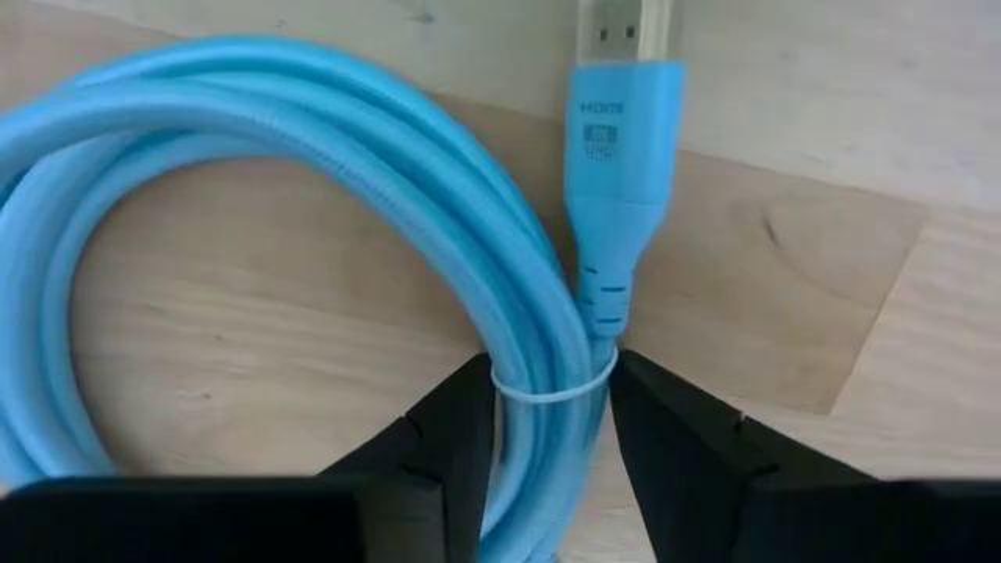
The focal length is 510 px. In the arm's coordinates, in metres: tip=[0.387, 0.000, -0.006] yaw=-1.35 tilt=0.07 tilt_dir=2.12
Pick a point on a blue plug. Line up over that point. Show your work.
Blue plug: pixel (621, 149)
Going straight down, the gripper lands at: (548, 370)
Gap right in the image: about 0.010 m
Gap up in the image: about 0.048 m
Image right, in the arm's axes = (cos(yaw), sin(yaw)) = (cos(-1.35), sin(-1.35)) = (0.219, -0.976)
Image up, in the arm's axes = (-sin(yaw), cos(yaw)) = (0.976, 0.219)
Move = gap right * image right + gap up * image up = 0.010 * (0.219, -0.976) + 0.048 * (0.976, 0.219) = (0.049, 0.001) m
Target = tip + move = (0.387, 0.000) + (0.049, 0.001) = (0.436, 0.001) m
Distance to move = sqrt(0.049^2 + 0.001^2) = 0.049 m
Lined up already (within 0.02 m)? 0.049 >= 0.02, so no
